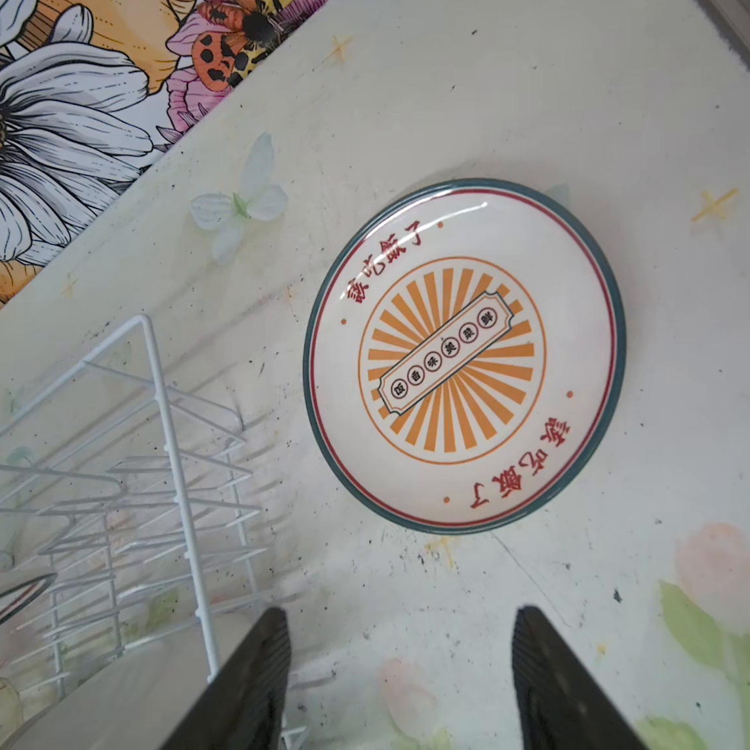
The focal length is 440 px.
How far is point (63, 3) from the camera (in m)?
0.345
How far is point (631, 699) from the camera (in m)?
0.218
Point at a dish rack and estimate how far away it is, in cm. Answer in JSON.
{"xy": [126, 505], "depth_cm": 40.0}
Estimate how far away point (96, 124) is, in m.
0.431
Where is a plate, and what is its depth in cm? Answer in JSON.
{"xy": [467, 344], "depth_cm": 27.3}
